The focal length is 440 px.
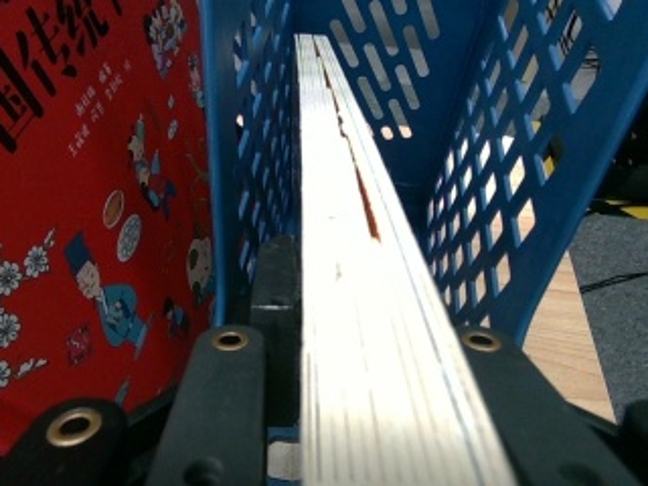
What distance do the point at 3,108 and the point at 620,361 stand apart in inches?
42.00

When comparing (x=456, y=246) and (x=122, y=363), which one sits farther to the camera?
(x=456, y=246)

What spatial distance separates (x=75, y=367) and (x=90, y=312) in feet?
0.048

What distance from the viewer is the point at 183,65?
0.559ft

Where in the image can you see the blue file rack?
(559, 152)

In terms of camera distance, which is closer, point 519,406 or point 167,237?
point 519,406

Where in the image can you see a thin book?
(349, 252)

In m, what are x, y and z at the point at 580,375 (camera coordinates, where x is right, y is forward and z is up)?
(0.128, 0.229, -0.066)

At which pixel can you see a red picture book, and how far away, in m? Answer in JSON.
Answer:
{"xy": [35, 203], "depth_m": 0.095}

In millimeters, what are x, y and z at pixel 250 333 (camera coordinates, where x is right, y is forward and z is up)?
(-13, 77, -16)

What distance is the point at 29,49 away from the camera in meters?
0.093

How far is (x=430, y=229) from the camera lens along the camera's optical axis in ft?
0.790

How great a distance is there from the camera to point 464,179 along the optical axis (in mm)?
195

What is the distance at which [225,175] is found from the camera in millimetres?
104

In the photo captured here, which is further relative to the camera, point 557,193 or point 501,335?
point 557,193

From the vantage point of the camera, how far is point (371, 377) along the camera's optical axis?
6.3 cm

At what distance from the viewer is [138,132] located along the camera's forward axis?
13.8cm

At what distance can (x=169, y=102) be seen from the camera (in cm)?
15.8

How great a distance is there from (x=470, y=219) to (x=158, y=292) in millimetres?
124
